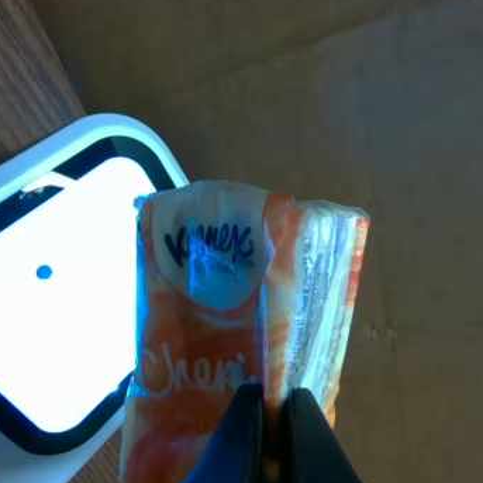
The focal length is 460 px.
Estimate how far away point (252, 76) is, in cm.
21.0
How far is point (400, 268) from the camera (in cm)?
21.9
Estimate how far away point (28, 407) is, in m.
0.12
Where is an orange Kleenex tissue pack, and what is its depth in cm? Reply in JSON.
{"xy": [251, 252], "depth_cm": 9.5}
